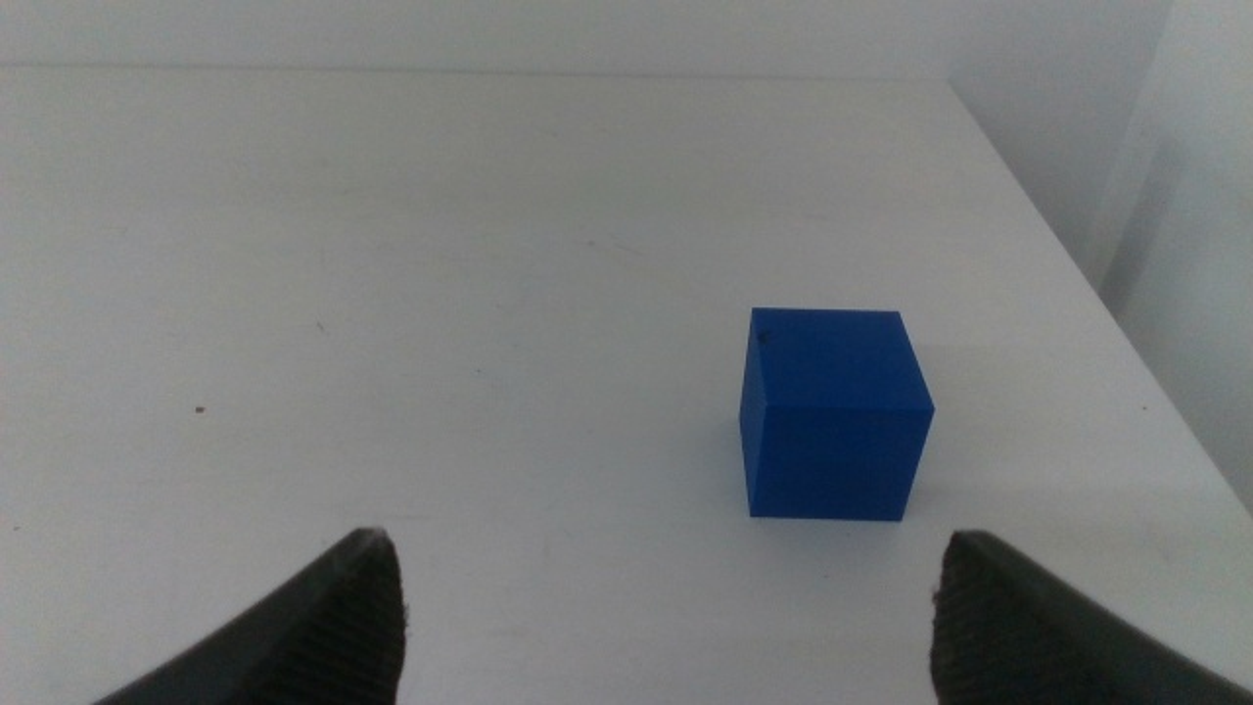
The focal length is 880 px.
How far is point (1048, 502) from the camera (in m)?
0.31
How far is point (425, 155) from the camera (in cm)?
50.7
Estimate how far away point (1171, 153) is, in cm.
57.5
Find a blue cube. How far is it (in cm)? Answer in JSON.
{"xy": [833, 416], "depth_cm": 27.2}
